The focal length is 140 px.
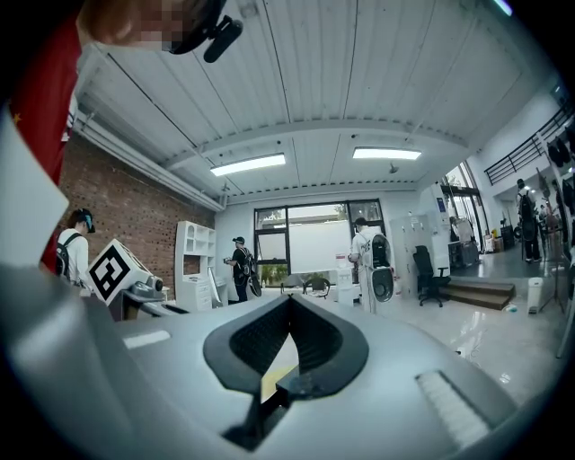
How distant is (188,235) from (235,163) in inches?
68.33

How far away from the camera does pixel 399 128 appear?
51.33 inches

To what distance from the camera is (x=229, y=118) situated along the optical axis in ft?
4.407

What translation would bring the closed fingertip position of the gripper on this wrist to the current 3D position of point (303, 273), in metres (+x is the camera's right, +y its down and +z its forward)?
(0.352, 1.101, 3.148)

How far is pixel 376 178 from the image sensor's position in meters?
2.858

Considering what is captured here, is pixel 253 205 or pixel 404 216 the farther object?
pixel 253 205

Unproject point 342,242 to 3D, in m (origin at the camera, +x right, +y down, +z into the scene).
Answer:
(1.347, 0.374, 3.265)

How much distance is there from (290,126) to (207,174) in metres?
1.938

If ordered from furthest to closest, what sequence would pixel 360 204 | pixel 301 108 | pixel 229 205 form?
pixel 229 205 → pixel 360 204 → pixel 301 108

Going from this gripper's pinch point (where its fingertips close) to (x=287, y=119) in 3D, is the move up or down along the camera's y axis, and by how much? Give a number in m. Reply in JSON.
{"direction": "up", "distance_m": 1.442}

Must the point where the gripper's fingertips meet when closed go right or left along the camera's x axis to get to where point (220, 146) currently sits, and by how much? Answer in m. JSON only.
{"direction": "left", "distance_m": 0.959}

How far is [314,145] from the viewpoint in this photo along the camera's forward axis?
6.429 ft

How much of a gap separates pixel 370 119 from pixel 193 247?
145.56 inches

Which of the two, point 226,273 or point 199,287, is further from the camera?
point 226,273

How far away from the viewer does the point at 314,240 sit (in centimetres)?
337.1

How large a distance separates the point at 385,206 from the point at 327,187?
1629mm

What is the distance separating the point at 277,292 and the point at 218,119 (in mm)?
3243

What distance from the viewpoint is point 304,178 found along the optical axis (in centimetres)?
292.2

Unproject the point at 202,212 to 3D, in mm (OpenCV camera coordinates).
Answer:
(-2218, -380, 3099)

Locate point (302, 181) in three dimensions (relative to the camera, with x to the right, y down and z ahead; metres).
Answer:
(0.300, -1.075, 3.030)

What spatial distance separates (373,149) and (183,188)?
325.7cm

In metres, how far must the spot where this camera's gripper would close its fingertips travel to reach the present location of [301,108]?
1.921

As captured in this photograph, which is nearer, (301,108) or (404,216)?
(301,108)

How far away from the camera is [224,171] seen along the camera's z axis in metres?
1.874

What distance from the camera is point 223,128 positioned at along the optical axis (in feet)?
4.846

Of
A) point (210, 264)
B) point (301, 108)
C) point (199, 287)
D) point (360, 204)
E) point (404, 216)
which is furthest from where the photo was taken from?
point (360, 204)

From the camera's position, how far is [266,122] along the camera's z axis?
1.493 meters
